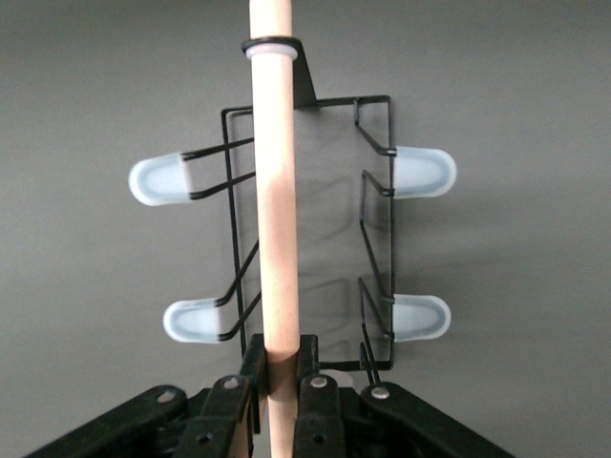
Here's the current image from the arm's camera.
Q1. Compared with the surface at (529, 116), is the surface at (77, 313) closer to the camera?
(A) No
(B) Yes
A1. A

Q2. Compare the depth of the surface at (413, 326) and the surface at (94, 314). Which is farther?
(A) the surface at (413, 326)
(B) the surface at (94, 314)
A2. B

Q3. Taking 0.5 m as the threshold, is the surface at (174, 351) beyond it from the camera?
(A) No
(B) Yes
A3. A

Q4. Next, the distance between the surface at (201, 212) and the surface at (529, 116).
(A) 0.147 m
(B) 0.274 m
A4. B

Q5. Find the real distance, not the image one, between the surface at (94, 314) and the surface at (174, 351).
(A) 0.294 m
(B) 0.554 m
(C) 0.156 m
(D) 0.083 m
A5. D

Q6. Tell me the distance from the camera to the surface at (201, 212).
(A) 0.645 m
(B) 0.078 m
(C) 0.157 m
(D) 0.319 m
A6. D

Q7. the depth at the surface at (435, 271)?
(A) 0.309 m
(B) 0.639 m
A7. A

